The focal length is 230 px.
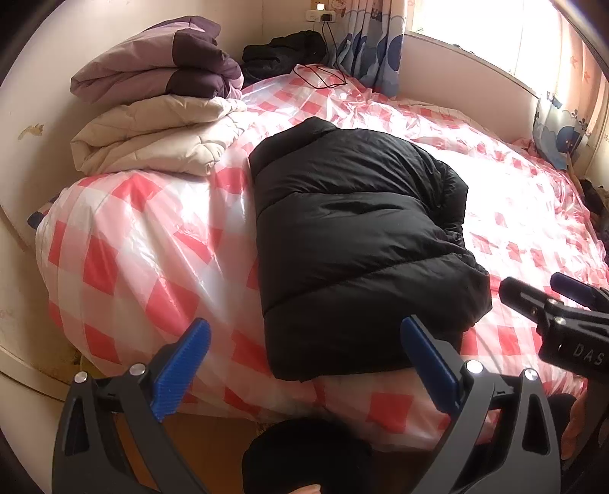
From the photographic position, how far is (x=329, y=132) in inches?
9.82

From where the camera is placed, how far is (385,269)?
14.8 cm

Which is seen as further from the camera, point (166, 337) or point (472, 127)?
point (472, 127)

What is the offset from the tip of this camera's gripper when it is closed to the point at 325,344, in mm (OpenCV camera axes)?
(13, 25, 14)

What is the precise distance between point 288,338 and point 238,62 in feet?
2.802

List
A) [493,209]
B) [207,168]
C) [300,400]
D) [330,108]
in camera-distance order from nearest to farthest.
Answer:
1. [300,400]
2. [207,168]
3. [493,209]
4. [330,108]

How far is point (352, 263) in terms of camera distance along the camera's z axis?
152mm

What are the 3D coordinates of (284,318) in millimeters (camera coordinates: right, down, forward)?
(-15, 44, 153)

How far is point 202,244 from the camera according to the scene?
20.5 cm

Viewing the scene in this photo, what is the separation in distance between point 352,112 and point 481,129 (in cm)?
71.4

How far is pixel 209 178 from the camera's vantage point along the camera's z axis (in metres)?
0.254

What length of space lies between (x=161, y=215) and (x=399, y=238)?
0.210 meters

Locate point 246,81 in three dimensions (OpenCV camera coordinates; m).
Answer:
(-0.189, -0.538, 0.566)

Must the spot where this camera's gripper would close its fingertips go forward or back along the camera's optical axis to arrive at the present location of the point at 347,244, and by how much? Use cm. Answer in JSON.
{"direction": "forward", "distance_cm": 2.8}

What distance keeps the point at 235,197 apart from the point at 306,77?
72.5 centimetres

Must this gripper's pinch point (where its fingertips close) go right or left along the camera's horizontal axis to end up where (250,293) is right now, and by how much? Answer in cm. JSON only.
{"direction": "left", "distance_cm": 5.0}

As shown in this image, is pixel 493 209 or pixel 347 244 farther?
pixel 493 209

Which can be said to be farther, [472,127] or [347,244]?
[472,127]

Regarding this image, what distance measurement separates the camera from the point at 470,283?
5.68 inches

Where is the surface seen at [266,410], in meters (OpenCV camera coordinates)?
(-0.040, 0.156, 0.192)

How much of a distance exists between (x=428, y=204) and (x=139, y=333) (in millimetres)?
302

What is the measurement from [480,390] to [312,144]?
25.6 centimetres

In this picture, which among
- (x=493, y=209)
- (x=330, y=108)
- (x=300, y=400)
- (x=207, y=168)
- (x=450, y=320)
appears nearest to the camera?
(x=450, y=320)

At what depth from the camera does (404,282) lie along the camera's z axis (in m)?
0.142

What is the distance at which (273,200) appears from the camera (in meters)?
0.209

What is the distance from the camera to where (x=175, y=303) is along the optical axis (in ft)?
0.560

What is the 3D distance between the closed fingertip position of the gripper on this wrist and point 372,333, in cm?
4.8
